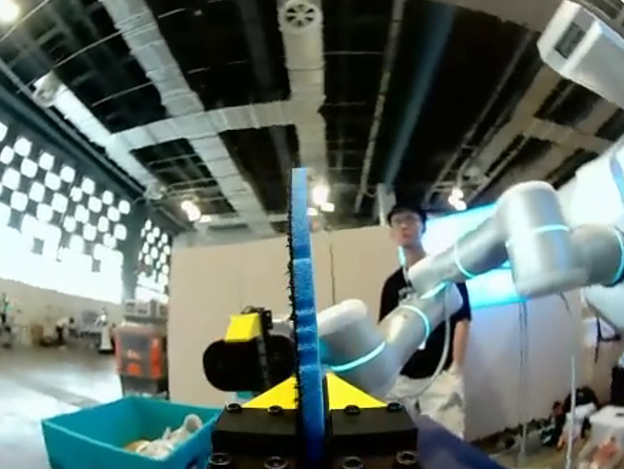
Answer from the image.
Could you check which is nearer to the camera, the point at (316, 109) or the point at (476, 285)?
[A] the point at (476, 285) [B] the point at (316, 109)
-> [A]
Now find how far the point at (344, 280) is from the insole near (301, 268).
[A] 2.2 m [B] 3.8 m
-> [A]
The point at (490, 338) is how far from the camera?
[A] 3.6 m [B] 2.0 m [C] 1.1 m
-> [B]
